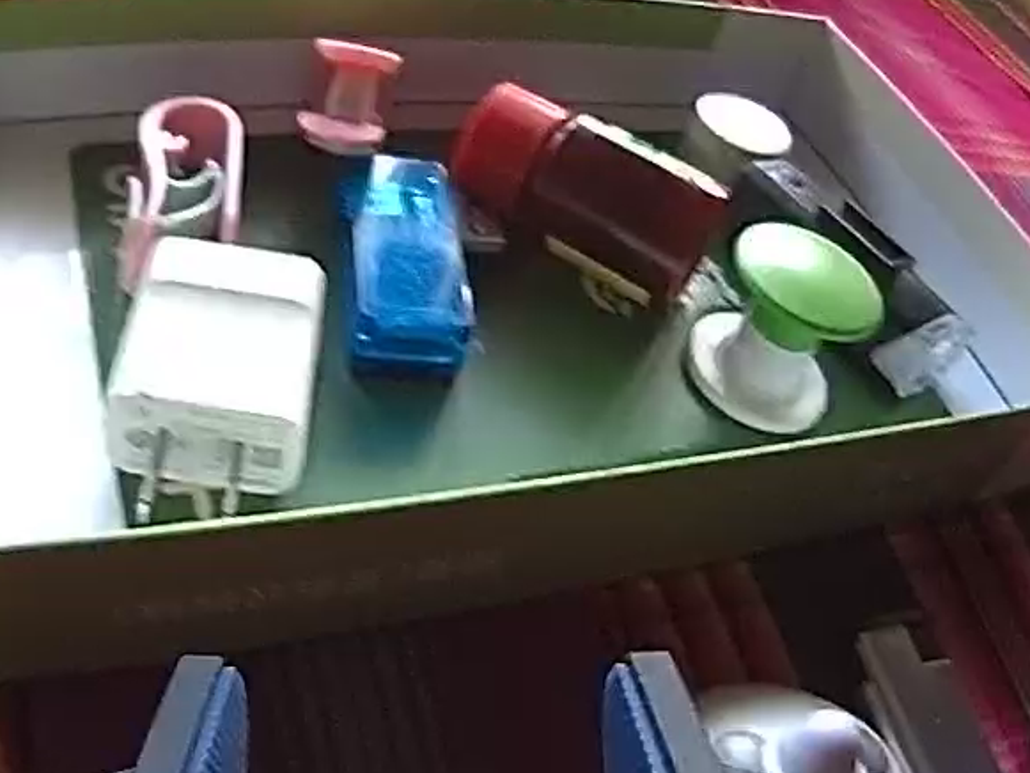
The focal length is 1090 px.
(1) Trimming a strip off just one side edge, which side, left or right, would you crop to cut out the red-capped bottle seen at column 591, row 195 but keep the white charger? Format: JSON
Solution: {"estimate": "right"}
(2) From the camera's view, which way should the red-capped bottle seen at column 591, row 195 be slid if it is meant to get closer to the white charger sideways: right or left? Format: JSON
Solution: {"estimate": "left"}
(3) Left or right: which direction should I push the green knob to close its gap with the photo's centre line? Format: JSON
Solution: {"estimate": "left"}
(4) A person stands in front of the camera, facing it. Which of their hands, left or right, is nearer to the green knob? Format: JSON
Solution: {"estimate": "left"}
